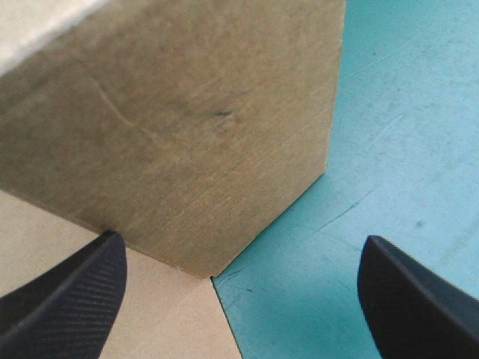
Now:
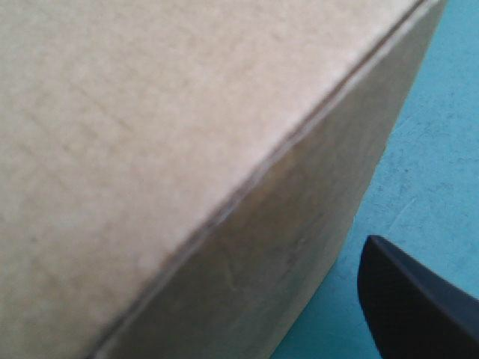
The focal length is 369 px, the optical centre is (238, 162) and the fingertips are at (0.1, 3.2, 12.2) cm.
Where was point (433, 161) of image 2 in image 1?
[426, 82]
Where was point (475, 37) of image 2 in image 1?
out of view
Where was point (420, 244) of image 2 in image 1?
[399, 157]
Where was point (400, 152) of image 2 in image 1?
[395, 73]
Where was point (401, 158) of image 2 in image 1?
[395, 78]
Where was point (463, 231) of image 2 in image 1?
[444, 147]
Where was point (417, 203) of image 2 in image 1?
[403, 120]
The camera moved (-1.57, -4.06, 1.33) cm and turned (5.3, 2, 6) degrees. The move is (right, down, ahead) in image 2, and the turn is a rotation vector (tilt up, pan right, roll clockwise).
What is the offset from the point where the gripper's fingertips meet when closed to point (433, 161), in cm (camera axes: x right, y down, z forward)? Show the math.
Match in image 1: (426, 82)
Lens distortion: small
Without the rotation = (426, 82) rotated by (-5.3, -2, -6) degrees = (400, 100)
Shift in y = 100 - 161 = -61 px
Pixels from centre = 100 - 162 = -62 px
Depth = (focal length * move down - pixels from centre * move ahead) / shift = (369 * (-4.06) - (-62) * 1.33) / (-61) = (-1498.14 - (-82.46)) / (-61) = -1415.68 / (-61) = 23.2 cm
Right of the camera = (x - centre x) * depth / focal length = (433 - 238) * 23.2 / 369 = 12.3 cm
Down from the camera = (y - centre y) * depth / focal length = (161 - 162) * 23.2 / 369 = -0.1 cm
Offset = (right, down, depth) - fingertips = (12.3, -0.1, 23.2) - (0.1, 3.2, 12.2) = (12.2, -3.3, 11.0) cm
Would the fingertips close on that exact spot? no
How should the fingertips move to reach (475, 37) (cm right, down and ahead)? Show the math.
Match in image 1: out of view, so can't triangulate
Estimated depth: about 26.5 cm
Right of the camera: about 16.8 cm
Down from the camera: about -8.9 cm
Offset = (right, down, depth) - fingertips = (16.8, -8.9, 26.5) - (0.1, 3.2, 12.2) = (16.7, -12.1, 14.3) cm
Would the fingertips close on that exact spot? no
